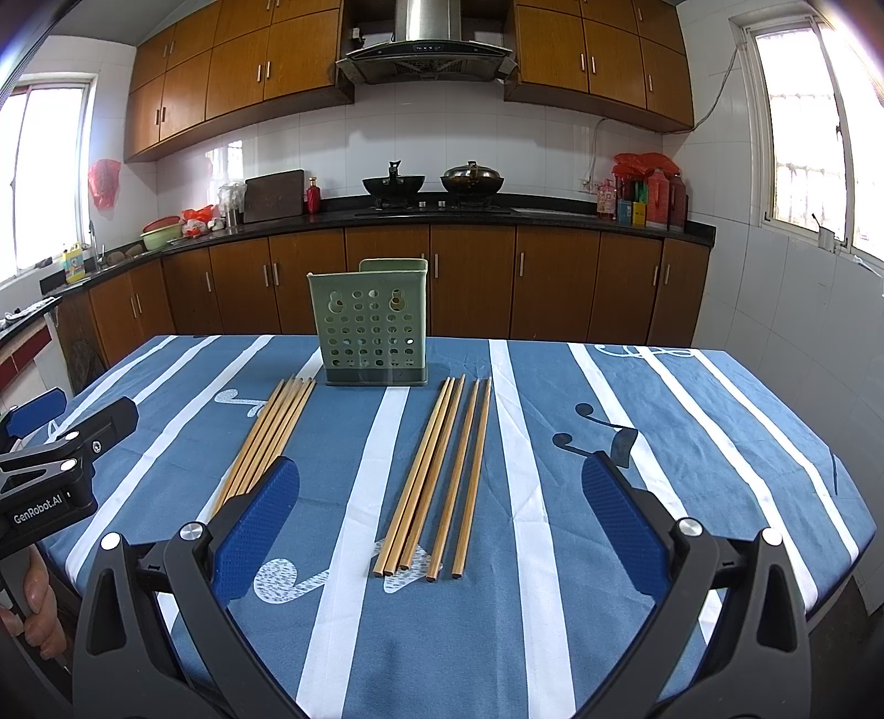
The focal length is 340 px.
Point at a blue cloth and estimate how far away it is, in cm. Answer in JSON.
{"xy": [449, 645], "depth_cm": 15.4}
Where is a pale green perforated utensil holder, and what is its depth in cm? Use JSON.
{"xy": [369, 313], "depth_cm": 37.7}
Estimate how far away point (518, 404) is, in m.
0.390
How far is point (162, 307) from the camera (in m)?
1.447
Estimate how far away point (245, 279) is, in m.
1.481
